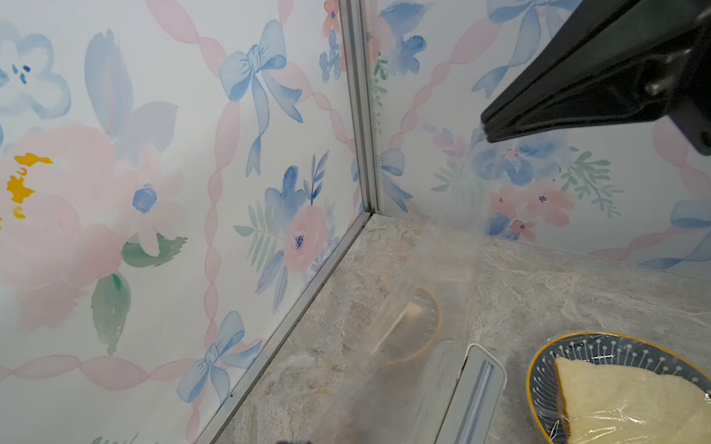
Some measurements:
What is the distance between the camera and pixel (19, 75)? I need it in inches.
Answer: 11 inches
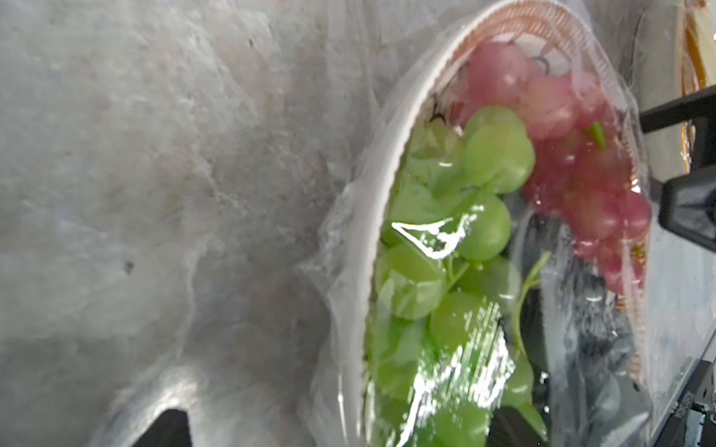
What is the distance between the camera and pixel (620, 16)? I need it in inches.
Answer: 12 inches
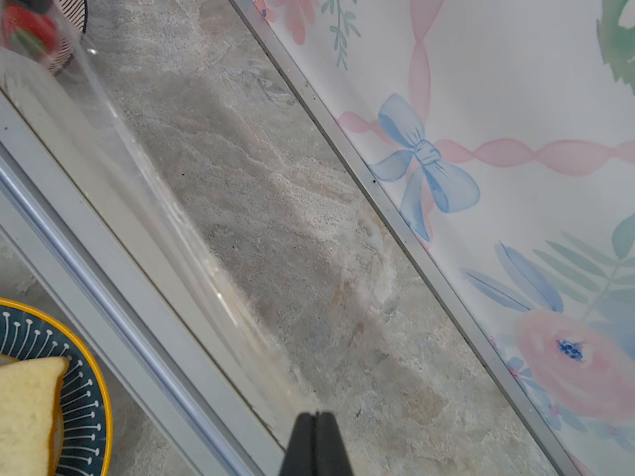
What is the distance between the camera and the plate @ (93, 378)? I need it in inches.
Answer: 11 inches
